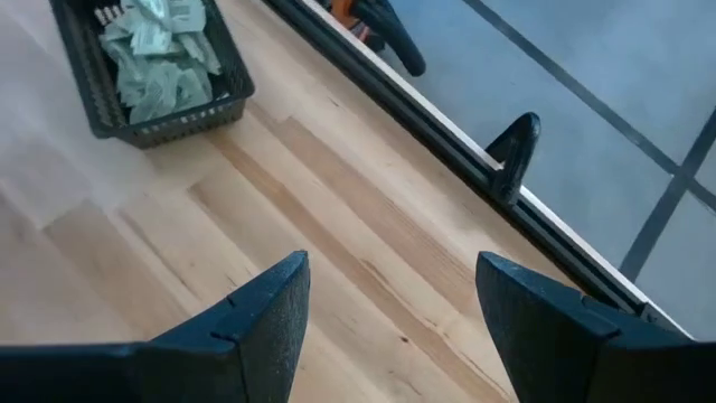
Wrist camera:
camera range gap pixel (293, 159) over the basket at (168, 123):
58 mm
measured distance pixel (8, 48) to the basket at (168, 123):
179 mm
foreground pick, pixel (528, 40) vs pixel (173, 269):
Pixel (173, 269)
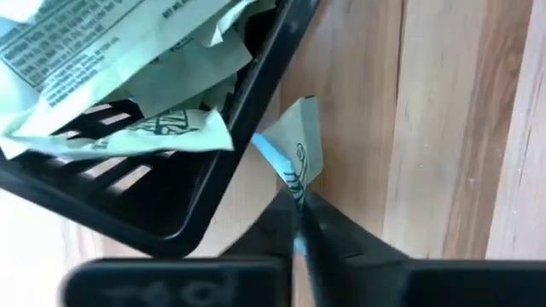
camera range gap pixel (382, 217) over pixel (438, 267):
68 mm
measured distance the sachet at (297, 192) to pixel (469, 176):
64 mm
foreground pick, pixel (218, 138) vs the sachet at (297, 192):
Pixel (218, 138)
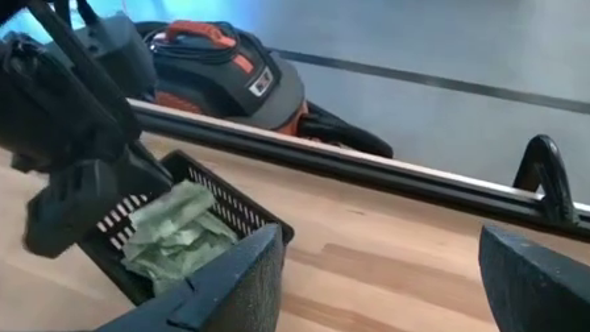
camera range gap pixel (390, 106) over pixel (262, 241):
1750 mm
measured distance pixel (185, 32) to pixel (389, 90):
1042 mm
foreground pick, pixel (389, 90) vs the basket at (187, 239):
The basket at (187, 239)
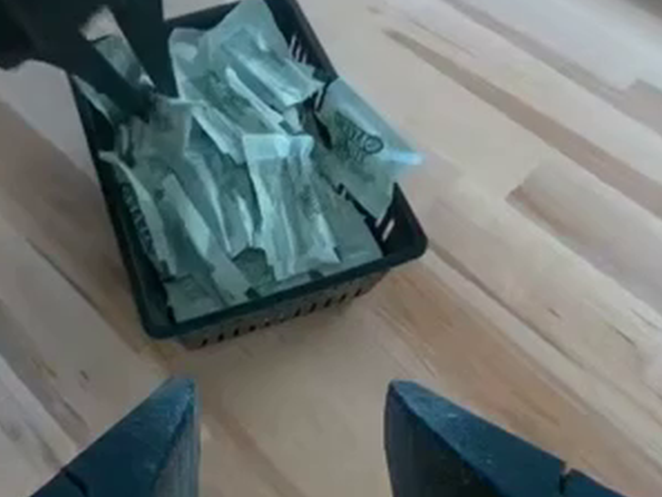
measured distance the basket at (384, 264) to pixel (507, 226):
98 mm
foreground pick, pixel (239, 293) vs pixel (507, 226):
Pixel (239, 293)
